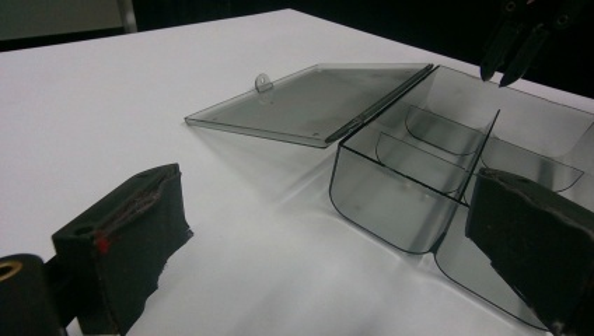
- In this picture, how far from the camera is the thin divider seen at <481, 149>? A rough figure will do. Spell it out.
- eight inches
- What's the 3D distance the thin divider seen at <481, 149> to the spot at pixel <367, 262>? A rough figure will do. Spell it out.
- five inches
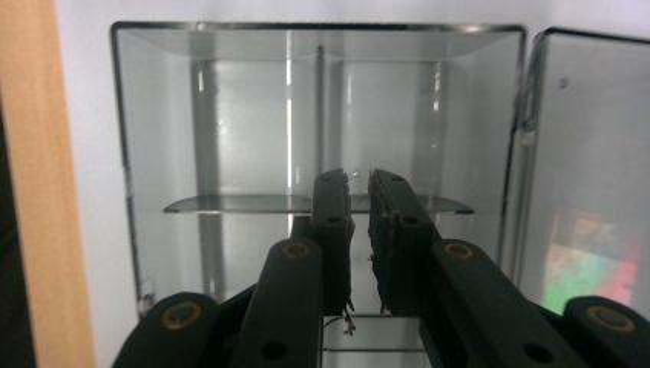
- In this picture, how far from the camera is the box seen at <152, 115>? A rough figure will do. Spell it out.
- five inches
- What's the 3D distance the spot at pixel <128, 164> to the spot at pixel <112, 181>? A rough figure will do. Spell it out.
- two inches
